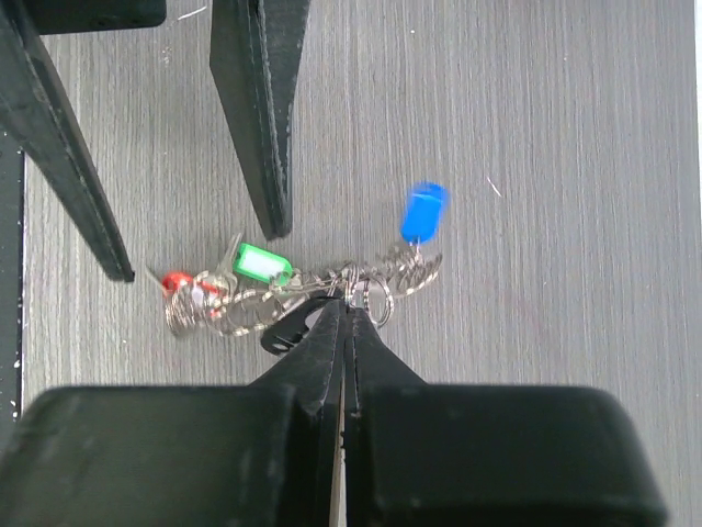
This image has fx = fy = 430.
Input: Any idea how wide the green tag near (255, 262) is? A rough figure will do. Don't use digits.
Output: Twenty-one millimetres
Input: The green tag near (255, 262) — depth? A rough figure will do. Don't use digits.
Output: Three hundred fifteen millimetres
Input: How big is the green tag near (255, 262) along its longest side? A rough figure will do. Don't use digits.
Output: Forty-one millimetres
